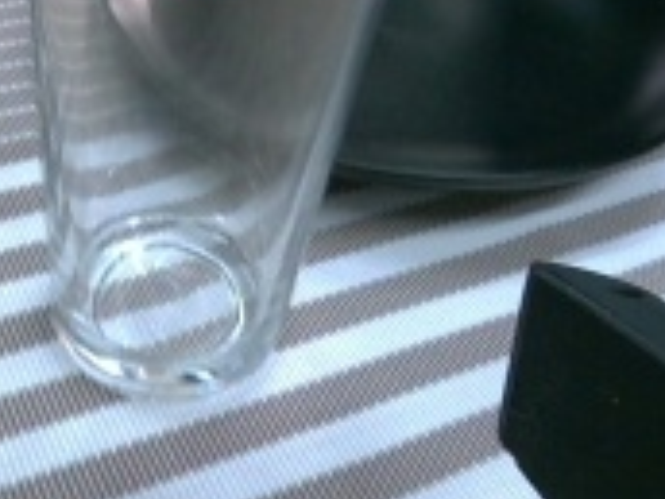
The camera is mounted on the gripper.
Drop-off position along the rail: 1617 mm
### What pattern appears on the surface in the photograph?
Brown and white stripes

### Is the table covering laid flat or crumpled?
The table covering is laid flat.

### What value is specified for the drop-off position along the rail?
1617 mm

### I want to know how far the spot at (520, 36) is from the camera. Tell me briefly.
About 32.5 cm from the camera.

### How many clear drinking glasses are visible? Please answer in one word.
One

